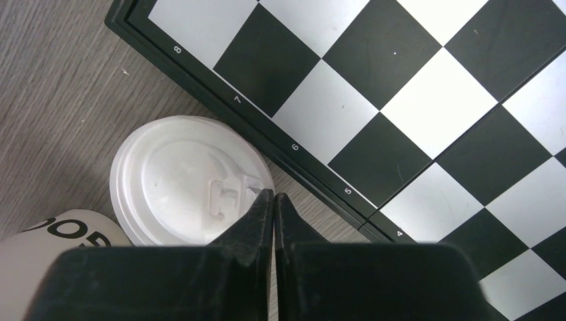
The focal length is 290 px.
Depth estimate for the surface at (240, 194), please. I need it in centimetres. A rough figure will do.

Roughly 16 cm.

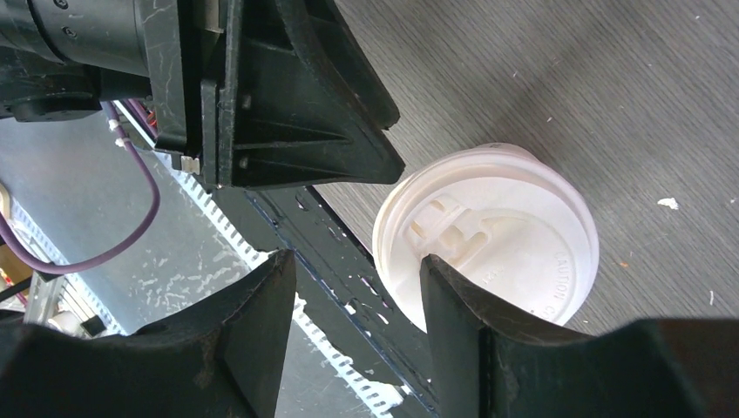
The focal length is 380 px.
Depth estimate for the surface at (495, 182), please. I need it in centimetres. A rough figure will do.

Roughly 14 cm.

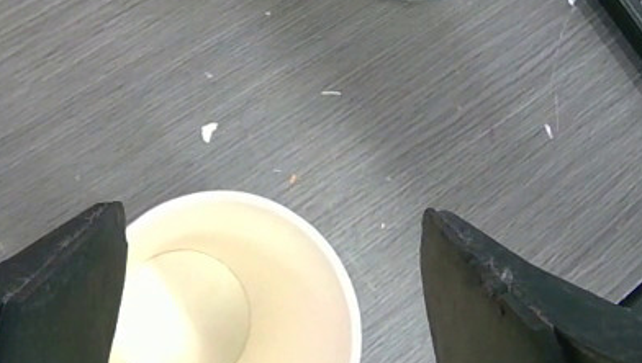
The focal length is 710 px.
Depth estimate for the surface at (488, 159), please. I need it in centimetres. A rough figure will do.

Roughly 38 cm.

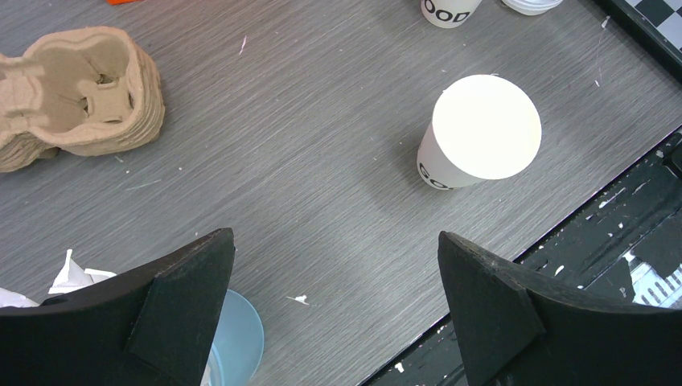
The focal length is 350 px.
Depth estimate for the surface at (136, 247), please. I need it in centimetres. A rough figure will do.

Roughly 35 cm.

